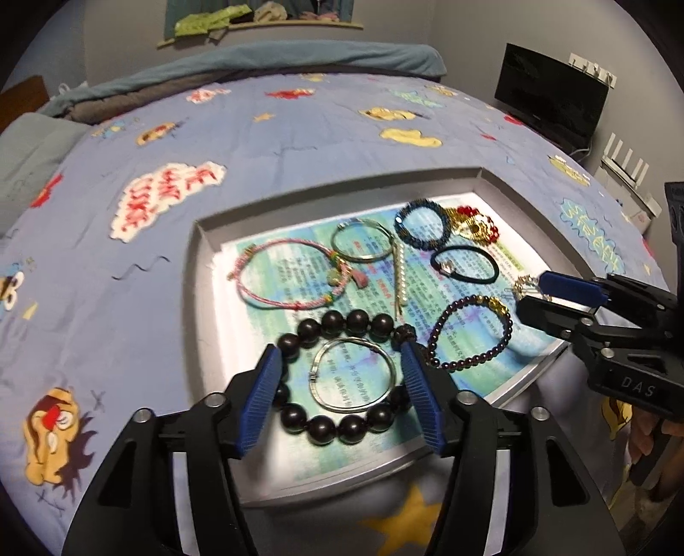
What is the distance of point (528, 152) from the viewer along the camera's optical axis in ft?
1.409

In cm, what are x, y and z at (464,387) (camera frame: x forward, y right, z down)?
(13.6, 7.2, 6.2)

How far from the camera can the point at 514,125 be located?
580 mm

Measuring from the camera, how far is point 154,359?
0.453ft

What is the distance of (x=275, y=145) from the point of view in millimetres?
325

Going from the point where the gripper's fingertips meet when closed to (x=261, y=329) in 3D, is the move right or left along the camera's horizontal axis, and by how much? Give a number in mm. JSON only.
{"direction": "left", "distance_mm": 50}

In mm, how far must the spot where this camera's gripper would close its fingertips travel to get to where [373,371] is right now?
27

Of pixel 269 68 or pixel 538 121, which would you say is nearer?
pixel 269 68

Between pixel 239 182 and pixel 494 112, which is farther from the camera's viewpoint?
pixel 494 112

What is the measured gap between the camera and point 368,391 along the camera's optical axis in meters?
0.136

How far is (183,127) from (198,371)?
526 mm

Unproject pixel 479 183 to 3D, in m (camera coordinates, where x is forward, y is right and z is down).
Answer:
(0.255, 0.156, -0.113)

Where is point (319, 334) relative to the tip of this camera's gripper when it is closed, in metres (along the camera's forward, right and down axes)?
(0.021, -0.013, -0.005)

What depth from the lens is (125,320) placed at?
0.151m

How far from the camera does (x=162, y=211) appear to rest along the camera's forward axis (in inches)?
8.93

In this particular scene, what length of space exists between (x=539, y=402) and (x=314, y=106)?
592 mm

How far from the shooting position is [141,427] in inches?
2.30

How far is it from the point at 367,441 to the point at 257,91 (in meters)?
0.804

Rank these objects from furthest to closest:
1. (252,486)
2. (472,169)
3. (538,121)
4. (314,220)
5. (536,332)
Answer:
(538,121)
(472,169)
(314,220)
(536,332)
(252,486)

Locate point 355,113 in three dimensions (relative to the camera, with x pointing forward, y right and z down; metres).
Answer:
(0.433, 0.026, -0.326)

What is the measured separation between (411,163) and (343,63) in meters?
0.877

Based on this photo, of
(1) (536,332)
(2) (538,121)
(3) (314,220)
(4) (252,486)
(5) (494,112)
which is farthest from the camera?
(2) (538,121)

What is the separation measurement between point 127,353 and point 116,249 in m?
0.124

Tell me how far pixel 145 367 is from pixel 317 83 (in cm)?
85.4

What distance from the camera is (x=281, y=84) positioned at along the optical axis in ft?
2.061

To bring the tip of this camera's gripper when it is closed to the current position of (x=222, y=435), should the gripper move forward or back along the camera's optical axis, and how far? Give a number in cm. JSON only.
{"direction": "back", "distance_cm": 6.5}

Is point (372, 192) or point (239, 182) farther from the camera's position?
point (239, 182)
